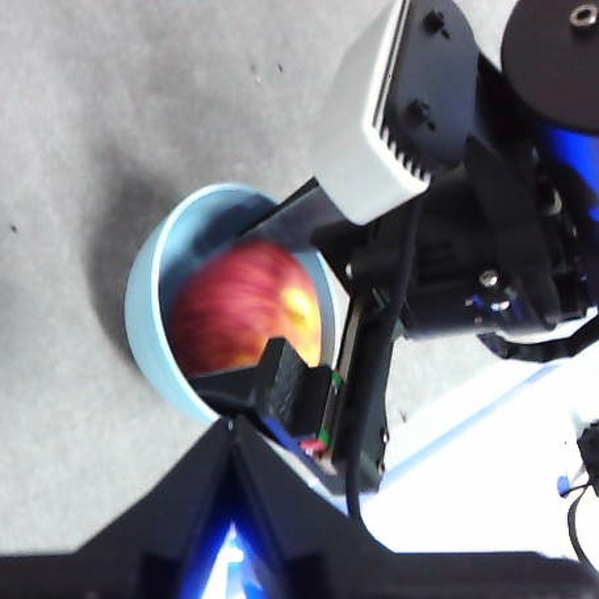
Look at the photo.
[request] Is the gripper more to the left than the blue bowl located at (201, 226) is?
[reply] No
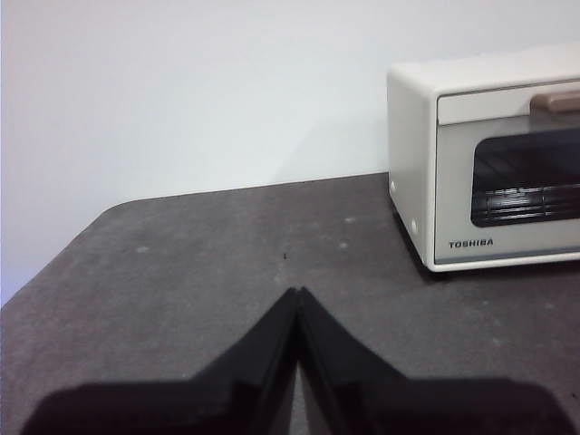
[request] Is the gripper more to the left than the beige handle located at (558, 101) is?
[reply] Yes
